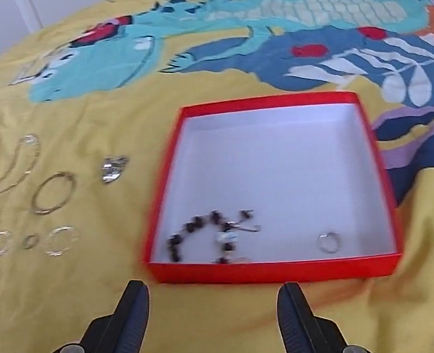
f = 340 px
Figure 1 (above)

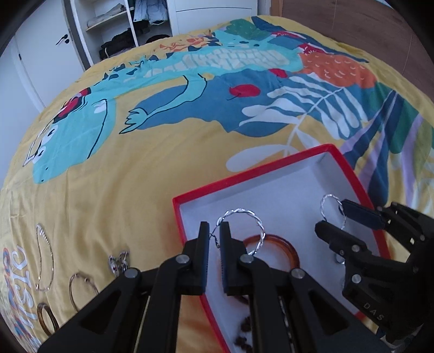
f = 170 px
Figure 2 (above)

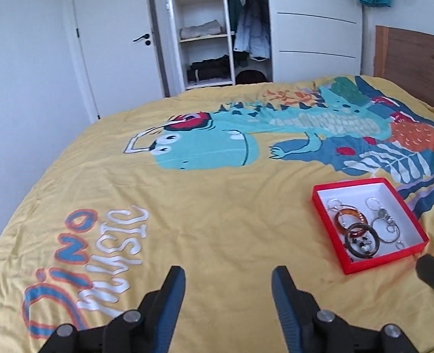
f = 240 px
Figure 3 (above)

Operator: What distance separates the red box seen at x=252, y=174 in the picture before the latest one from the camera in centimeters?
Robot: 16.5 centimetres
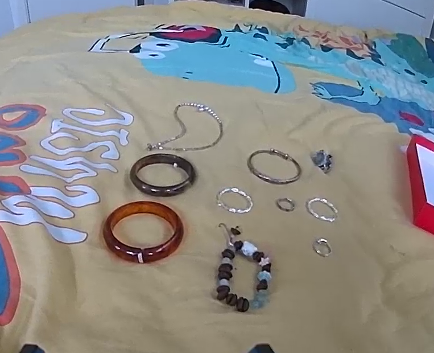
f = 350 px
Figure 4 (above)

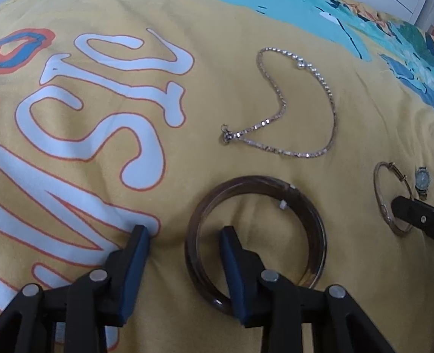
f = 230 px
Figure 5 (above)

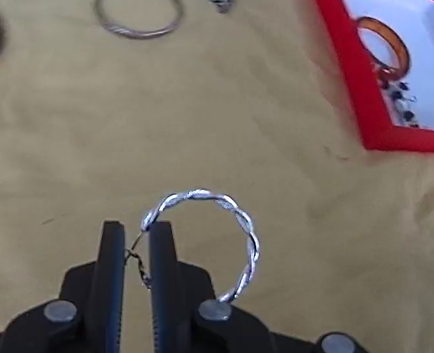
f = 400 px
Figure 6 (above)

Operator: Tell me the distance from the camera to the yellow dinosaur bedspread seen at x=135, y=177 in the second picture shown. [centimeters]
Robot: 20.8 centimetres
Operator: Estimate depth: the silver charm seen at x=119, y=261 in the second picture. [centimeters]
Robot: 15.6 centimetres
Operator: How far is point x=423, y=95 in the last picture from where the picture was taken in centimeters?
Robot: 36.5 centimetres
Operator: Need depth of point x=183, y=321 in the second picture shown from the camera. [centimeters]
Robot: 12.3 centimetres
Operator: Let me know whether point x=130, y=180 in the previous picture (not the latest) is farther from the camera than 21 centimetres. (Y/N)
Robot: N
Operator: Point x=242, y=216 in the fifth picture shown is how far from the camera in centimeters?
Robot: 11.7 centimetres
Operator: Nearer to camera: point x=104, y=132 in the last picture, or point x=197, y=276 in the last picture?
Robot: point x=197, y=276 in the last picture
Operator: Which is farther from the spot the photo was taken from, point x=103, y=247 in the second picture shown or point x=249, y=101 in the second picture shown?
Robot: point x=249, y=101 in the second picture shown
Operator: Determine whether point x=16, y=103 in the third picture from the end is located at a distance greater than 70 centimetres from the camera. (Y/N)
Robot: N
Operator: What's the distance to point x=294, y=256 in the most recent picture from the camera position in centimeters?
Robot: 24.3 centimetres
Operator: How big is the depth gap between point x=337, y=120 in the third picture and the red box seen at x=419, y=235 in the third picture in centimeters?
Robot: 47.8 centimetres
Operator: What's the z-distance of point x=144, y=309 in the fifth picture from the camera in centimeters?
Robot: 8.0 centimetres
